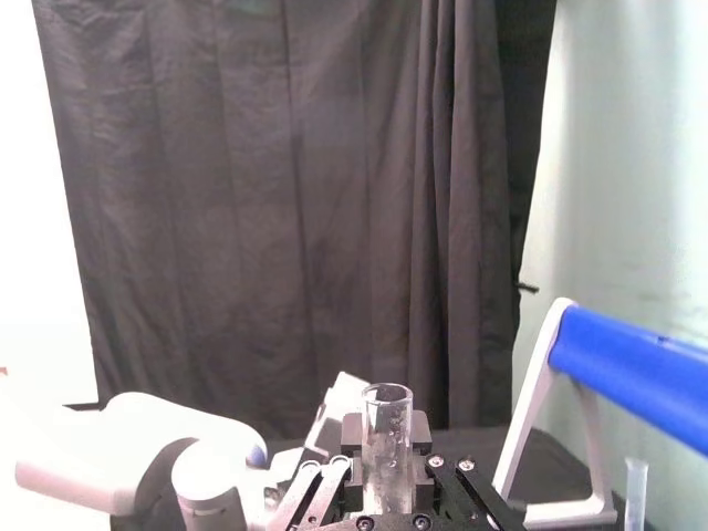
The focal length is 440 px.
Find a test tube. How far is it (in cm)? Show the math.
Location: (387, 454)
Endpoints: (362, 449), (410, 448)
Apparent size = √((410 − 362)² + (449 − 448)²) = 48 px
True size ≈ 1.6 cm
Distance from the camera = focal length × true size / apparent size = 440 × 1.6 / 48 = 14.7 cm
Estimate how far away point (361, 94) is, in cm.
112.1
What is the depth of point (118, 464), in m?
0.372
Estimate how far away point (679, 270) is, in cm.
77.4
